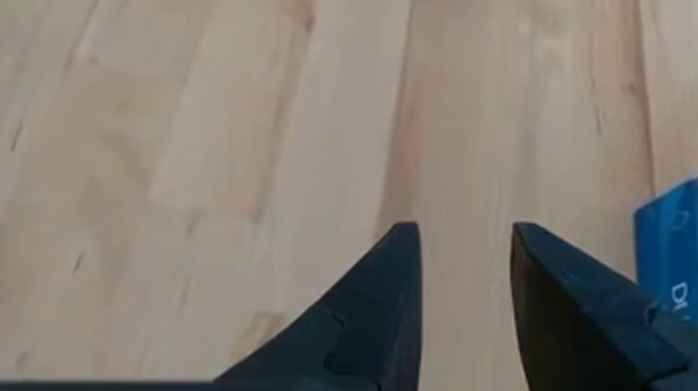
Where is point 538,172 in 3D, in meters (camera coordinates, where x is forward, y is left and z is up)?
(0.297, -0.091, 0.011)

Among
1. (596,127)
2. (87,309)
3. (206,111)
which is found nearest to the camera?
(87,309)

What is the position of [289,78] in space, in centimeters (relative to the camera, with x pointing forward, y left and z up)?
(28.8, 2.6, 5.3)

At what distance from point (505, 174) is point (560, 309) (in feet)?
0.710

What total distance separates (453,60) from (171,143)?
0.458ft

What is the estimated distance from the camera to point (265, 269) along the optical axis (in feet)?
0.836

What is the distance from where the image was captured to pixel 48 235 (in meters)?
0.244

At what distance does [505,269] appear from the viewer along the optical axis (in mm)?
276

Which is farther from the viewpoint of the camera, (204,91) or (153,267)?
(204,91)

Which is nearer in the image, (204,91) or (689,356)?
(689,356)

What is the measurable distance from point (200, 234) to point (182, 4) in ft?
0.356

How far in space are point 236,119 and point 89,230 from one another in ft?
0.233

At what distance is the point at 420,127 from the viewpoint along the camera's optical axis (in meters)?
0.293

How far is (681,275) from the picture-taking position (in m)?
0.259

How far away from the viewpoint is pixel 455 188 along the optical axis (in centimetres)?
28.5

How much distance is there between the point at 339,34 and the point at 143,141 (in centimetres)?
10.2

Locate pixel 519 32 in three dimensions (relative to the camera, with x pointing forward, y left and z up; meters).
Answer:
(0.327, -0.091, 0.087)

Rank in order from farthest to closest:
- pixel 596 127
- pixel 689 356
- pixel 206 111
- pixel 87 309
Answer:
pixel 596 127 → pixel 206 111 → pixel 87 309 → pixel 689 356

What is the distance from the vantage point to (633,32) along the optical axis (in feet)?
1.130

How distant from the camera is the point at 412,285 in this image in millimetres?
81

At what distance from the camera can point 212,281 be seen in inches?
9.81

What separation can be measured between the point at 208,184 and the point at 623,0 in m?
0.259

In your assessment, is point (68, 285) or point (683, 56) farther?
point (683, 56)
